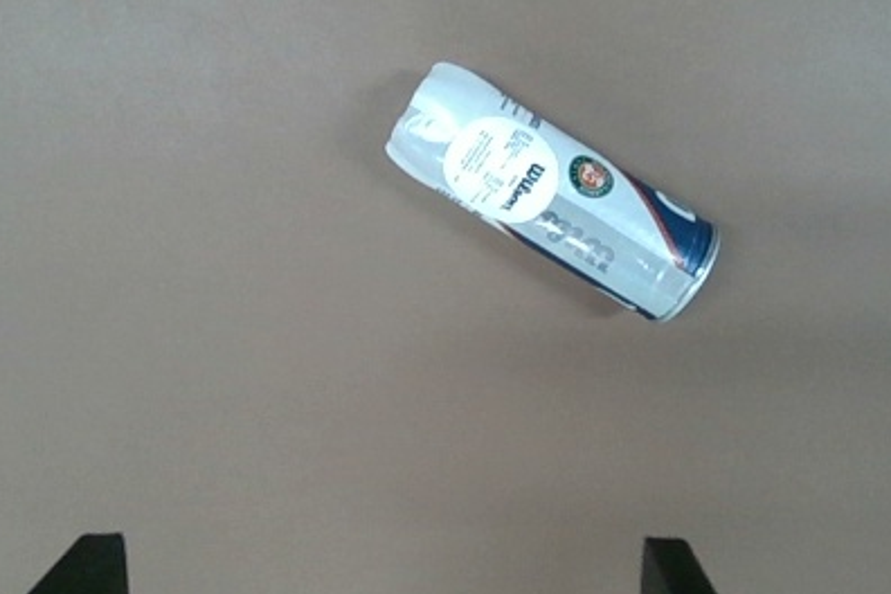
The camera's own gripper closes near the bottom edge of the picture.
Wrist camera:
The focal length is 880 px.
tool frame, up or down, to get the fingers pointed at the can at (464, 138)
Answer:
Up
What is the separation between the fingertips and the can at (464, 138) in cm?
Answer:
About 39.0 cm
